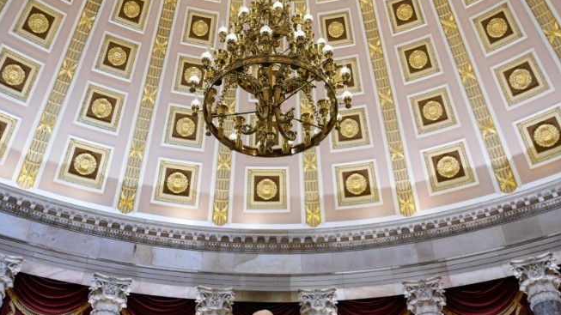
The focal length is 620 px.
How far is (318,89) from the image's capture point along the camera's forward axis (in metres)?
17.1

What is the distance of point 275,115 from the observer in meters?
9.63

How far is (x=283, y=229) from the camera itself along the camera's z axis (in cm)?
1531

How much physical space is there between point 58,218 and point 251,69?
6945 mm

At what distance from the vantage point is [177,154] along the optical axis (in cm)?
1658

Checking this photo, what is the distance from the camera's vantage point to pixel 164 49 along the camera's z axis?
1667cm

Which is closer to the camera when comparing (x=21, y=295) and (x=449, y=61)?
(x=21, y=295)

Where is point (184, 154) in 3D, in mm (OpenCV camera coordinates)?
(-2606, -67, 16611)

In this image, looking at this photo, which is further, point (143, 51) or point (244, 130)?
point (143, 51)

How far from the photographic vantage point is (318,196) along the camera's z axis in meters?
16.3

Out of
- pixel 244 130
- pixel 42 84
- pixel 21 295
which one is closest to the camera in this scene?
pixel 244 130

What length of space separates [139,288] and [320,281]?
14.1ft

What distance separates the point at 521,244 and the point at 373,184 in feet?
13.4

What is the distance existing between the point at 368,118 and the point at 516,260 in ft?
18.0

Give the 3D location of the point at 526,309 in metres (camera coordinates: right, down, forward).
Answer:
(5.25, 3.25, 13.13)

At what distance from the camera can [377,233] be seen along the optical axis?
49.1ft

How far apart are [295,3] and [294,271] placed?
7.27 metres

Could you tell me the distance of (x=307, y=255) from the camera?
15080 millimetres

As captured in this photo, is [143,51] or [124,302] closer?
[124,302]

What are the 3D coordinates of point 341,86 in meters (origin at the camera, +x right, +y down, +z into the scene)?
(1.01, -1.18, 10.27)

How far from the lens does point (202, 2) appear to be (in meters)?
16.9

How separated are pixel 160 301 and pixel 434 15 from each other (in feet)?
33.0

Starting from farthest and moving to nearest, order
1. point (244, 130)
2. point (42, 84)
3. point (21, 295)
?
point (42, 84)
point (21, 295)
point (244, 130)
